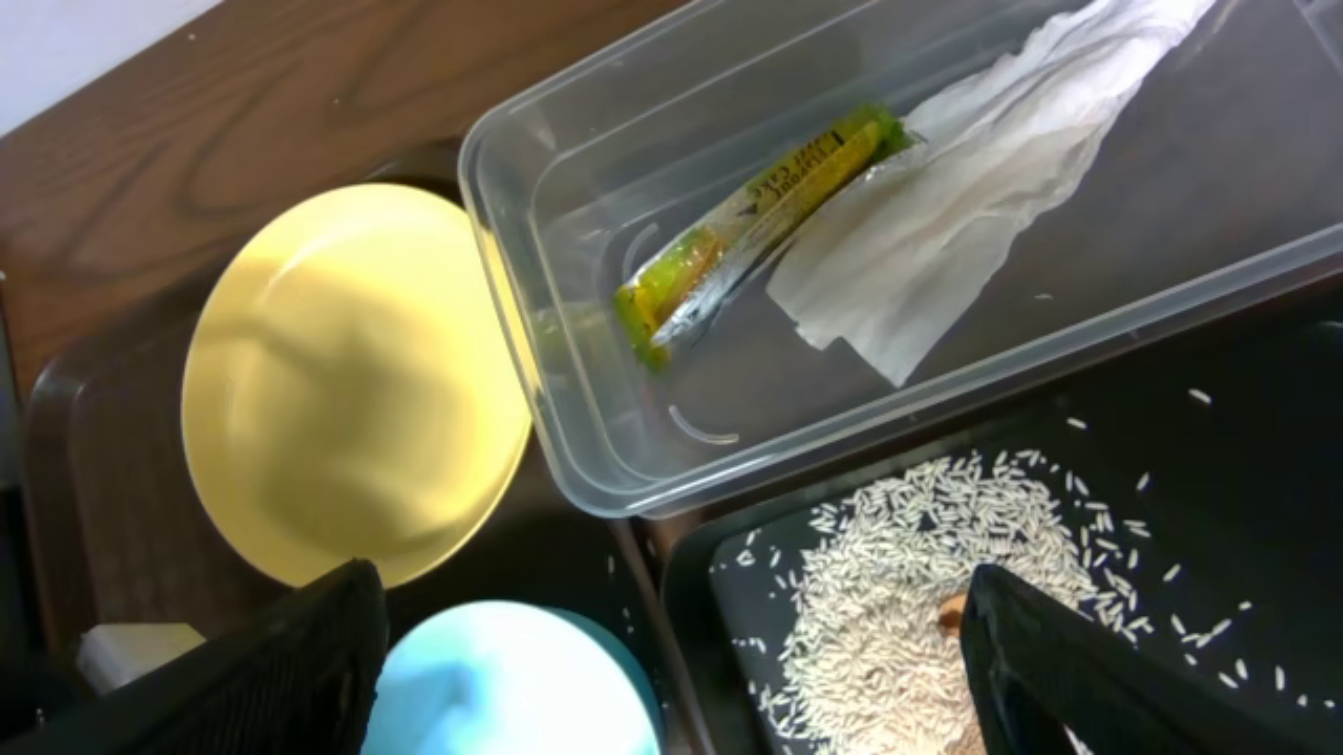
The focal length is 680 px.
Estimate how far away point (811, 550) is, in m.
0.265
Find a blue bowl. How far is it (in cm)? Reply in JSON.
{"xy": [464, 684], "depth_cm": 25.9}
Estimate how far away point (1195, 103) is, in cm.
25.3
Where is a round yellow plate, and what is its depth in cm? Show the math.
Pixel: (357, 420)
Edges: (288, 212), (402, 582)
Size in pixels = √((402 - 288)² + (582 - 212)²) = 387 px
Physical size ≈ 18.4 cm
Distance from the camera = focal length · physical size / size in pixels = 680 · 18.4 / 387 = 32.3 cm
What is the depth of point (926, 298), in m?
0.253
